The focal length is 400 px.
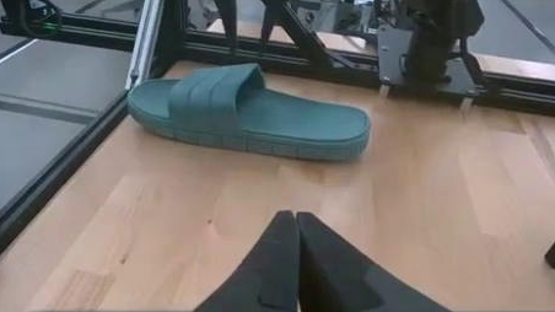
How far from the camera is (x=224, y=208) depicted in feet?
1.162

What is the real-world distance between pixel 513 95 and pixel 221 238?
1.430 feet

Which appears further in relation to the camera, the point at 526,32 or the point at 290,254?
the point at 526,32

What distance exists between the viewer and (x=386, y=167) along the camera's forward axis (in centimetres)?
42.1

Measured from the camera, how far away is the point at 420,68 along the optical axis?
0.537 meters

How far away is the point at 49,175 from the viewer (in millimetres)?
365

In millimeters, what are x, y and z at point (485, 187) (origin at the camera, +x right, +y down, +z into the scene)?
(208, 31, 409)

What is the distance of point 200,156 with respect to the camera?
411 mm

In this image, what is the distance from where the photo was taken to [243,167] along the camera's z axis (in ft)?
1.318

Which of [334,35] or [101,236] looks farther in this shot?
[334,35]

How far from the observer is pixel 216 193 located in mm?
368

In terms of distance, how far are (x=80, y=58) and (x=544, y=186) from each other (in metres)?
2.301

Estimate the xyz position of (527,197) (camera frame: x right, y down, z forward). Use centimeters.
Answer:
(24.5, 4.1, 40.1)

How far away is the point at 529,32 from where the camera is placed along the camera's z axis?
9.826 feet

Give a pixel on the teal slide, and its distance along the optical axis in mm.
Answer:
(248, 112), 429 mm

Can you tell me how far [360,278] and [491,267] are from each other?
31.0 cm

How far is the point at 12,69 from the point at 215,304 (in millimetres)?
2419

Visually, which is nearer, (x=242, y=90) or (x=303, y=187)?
(x=303, y=187)
